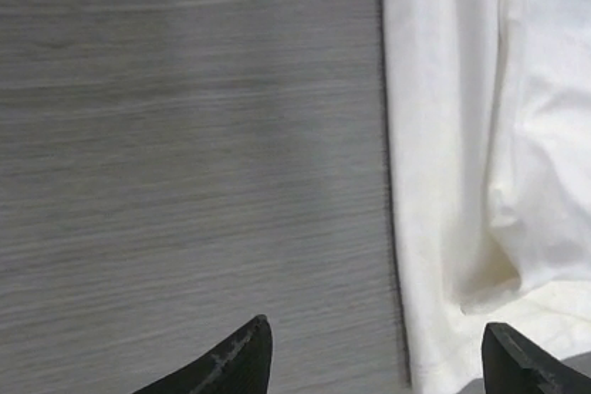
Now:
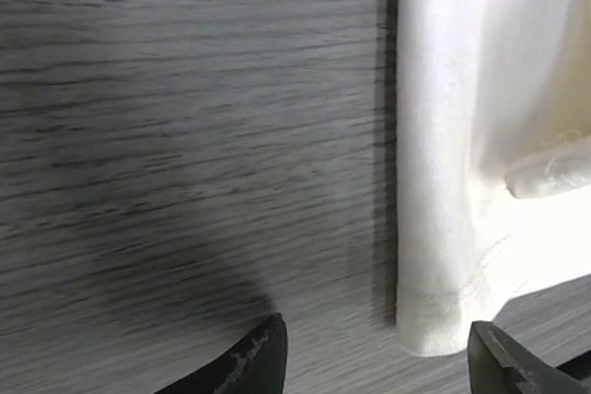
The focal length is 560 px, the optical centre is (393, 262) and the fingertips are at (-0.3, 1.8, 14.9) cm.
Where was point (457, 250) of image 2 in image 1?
[434, 342]
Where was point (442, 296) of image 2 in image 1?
[429, 366]
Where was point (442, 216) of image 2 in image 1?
[427, 324]
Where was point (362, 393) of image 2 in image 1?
out of view
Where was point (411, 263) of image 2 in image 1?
[413, 349]
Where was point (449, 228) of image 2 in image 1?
[429, 329]
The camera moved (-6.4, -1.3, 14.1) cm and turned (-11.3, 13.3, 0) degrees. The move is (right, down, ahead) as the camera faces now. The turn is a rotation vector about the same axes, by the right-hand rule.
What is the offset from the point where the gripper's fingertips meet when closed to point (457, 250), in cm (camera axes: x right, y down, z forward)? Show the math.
Match in image 1: (434, 342)
Lens distortion: small
Corrected for the turn = (434, 342) rotated by (11.3, -13.3, 0) degrees = (303, 231)
Parallax in x = 303 - 457 = -154 px
Pixels from centre = 303 - 393 = -90 px
Depth = (focal length · move right - pixels from centre · move ahead) / parallax = (560 · (-6.4) - (-90) · 14.1) / (-154) = (-3584 - (-1269)) / (-154) = -2315 / (-154) = 15.0 cm
Right of the camera = (x - centre x) · depth / focal length = (457 - 393) · 15.0 / 560 = 1.7 cm
Down from the camera = (y - centre y) · depth / focal length = (250 - 262) · 15.0 / 560 = -0.3 cm
From the fingertips = (right, down, depth) - fingertips = (1.7, -0.3, 15.0) - (-0.3, 1.8, 14.9) = (2.0, -2.1, 0.1) cm
If I closed now, would that point be between the fingertips? no
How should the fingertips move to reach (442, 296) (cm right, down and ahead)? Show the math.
Match in image 1: (429, 366)
Lens distortion: small
Corrected for the turn = (429, 366) rotated by (11.3, -13.3, 0) degrees = (298, 254)
Parallax in x = 298 - 442 = -144 px
Pixels from centre = 298 - 393 = -95 px
Depth = (focal length · move right - pixels from centre · move ahead) / parallax = (560 · (-6.4) - (-95) · 14.1) / (-144) = (-3584 - (-1339.5)) / (-144) = -2244.5 / (-144) = 15.6 cm
Right of the camera = (x - centre x) · depth / focal length = (442 - 393) · 15.6 / 560 = 1.4 cm
Down from the camera = (y - centre y) · depth / focal length = (296 - 262) · 15.6 / 560 = 0.9 cm
From the fingertips = (right, down, depth) - fingertips = (1.4, 0.9, 15.6) - (-0.3, 1.8, 14.9) = (1.7, -0.9, 0.7) cm
If I closed now, would that point be between the fingertips? maybe
